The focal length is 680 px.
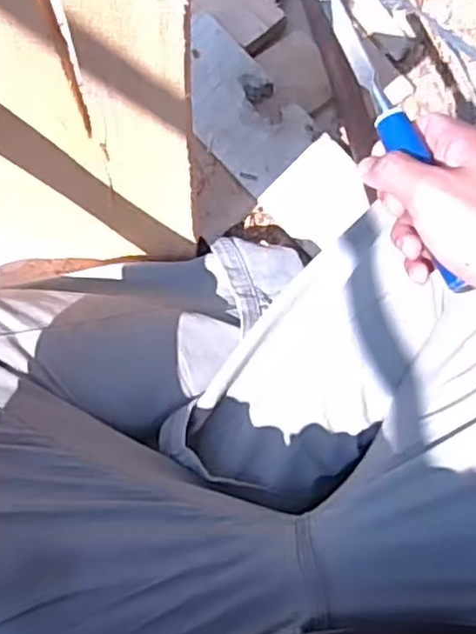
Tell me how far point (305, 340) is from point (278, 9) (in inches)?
13.56

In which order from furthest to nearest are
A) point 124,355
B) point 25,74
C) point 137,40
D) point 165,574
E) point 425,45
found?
1. point 425,45
2. point 124,355
3. point 165,574
4. point 25,74
5. point 137,40

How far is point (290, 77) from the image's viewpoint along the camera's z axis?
64.4 cm

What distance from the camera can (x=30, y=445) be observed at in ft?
1.606

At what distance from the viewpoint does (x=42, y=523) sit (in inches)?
18.64

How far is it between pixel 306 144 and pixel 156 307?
0.221 metres

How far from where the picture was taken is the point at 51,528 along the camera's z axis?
1.552 feet

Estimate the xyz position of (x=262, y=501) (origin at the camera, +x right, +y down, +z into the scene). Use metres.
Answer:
(0.019, 0.143, 0.554)

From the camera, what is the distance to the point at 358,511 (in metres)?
0.463

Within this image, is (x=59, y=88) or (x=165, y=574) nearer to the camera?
(x=59, y=88)

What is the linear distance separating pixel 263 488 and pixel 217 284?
17.5cm

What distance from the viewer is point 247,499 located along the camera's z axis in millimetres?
547

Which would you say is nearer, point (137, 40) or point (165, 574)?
point (137, 40)

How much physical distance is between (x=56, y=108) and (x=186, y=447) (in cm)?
28.4

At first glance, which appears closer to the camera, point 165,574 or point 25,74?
point 25,74

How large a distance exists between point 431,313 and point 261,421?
0.160 meters

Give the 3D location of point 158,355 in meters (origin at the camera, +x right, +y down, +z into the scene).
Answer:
(-0.063, 0.029, 0.548)

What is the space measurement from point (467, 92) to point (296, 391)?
1.285ft

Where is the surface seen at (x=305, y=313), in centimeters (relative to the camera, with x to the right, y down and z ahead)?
(5.3, -0.4, 54.4)

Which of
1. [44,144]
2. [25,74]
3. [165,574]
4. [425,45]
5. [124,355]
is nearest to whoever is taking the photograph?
[25,74]

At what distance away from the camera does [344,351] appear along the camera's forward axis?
0.523 meters

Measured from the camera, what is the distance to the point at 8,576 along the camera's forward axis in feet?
1.514

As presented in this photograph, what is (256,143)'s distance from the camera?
0.643 metres
